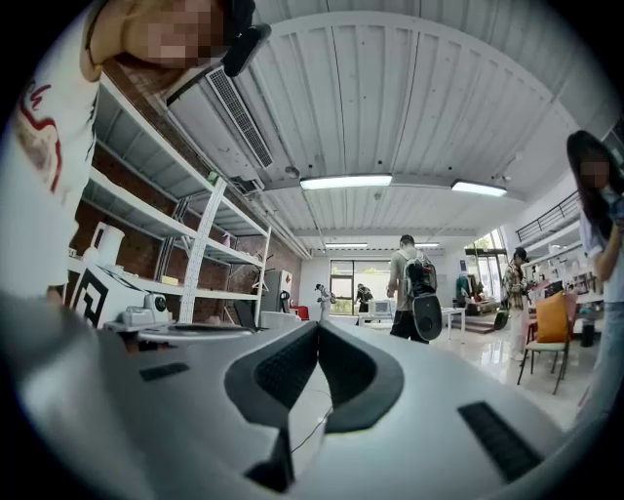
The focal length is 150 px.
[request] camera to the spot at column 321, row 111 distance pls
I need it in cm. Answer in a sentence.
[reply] The estimated depth of the spot at column 321, row 111 from the camera is 125.1 cm.
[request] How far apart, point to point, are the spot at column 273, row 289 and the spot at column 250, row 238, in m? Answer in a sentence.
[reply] A string stretched from the spot at column 273, row 289 to the spot at column 250, row 238 would measure 1.044 m.
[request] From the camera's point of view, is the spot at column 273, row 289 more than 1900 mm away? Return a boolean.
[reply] True
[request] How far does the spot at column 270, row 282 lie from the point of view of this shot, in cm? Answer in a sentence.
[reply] In this image, the depth of the spot at column 270, row 282 is roughly 260.5 cm.
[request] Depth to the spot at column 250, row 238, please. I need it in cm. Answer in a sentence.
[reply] The z-distance from the camera to the spot at column 250, row 238 is 263.2 cm.
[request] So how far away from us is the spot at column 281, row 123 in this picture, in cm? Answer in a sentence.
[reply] The range from the camera to the spot at column 281, row 123 is 132.6 cm.
